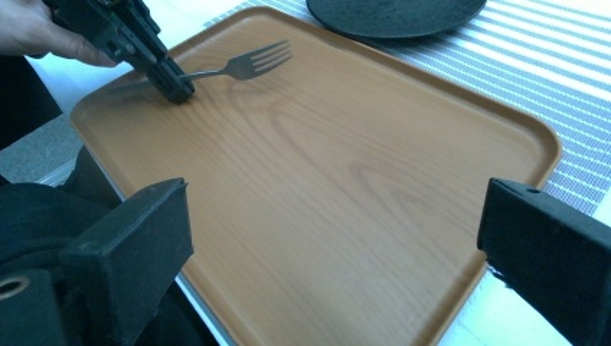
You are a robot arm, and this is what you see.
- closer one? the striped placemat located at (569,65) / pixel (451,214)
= pixel (451,214)
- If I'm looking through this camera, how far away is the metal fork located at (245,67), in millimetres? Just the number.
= 317
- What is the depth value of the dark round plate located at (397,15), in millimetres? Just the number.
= 363
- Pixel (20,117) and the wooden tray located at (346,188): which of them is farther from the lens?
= pixel (20,117)
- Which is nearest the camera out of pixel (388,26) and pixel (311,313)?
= pixel (311,313)
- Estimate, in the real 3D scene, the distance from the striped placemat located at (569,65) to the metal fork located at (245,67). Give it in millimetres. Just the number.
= 311
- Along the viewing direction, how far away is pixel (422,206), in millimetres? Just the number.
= 221
